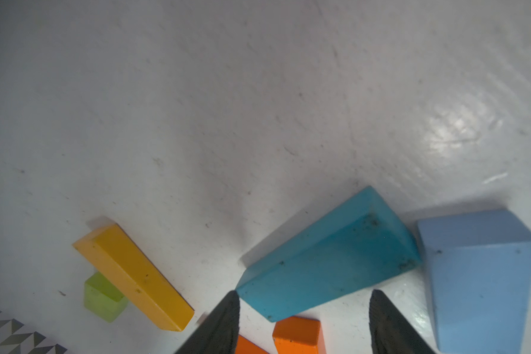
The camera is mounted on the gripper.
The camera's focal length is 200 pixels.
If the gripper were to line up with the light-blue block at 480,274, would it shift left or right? Right, judging by the image.
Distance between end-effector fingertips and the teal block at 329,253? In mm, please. Estimated at 29 mm.
